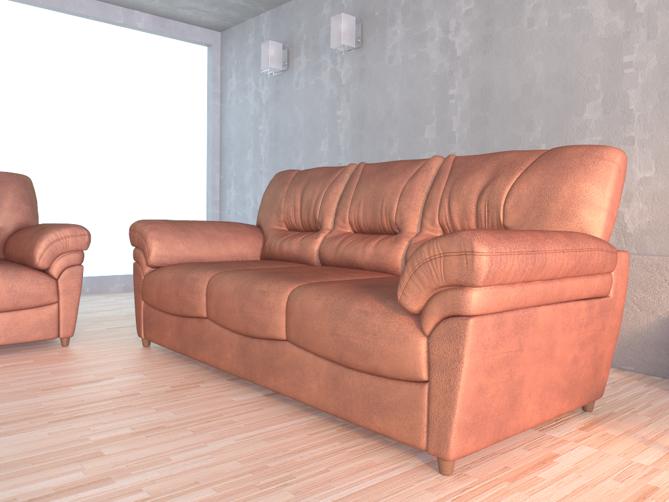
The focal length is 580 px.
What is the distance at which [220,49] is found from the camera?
18.5 feet

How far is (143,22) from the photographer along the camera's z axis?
5.13 metres

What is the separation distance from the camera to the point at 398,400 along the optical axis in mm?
1622

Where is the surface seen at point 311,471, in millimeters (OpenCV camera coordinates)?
(-62, 589, 1548)

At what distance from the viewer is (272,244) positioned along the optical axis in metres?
3.08

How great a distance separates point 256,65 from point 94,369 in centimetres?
346

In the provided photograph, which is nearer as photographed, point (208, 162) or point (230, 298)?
point (230, 298)

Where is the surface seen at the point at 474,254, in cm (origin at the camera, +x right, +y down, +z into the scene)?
(34, 1, 141)

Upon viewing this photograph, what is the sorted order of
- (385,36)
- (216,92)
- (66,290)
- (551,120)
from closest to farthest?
(66,290) → (551,120) → (385,36) → (216,92)

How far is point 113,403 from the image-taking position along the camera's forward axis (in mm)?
2077

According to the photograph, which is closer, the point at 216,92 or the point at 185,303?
the point at 185,303

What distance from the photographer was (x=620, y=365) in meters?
2.69

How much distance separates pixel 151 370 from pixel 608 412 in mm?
1844

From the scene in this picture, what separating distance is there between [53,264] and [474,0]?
9.12 feet

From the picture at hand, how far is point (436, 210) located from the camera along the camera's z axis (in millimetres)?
2388

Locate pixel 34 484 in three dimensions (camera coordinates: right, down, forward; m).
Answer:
(-0.75, 0.58, 1.45)

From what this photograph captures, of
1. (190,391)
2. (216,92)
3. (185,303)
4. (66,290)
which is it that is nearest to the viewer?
(190,391)

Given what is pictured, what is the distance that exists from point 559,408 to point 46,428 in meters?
1.63

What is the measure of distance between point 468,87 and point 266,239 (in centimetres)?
154

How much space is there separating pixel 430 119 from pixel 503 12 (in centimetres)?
75

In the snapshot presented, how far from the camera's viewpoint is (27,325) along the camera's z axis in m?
2.81

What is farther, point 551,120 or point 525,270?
point 551,120

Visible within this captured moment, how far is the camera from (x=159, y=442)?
1731 mm
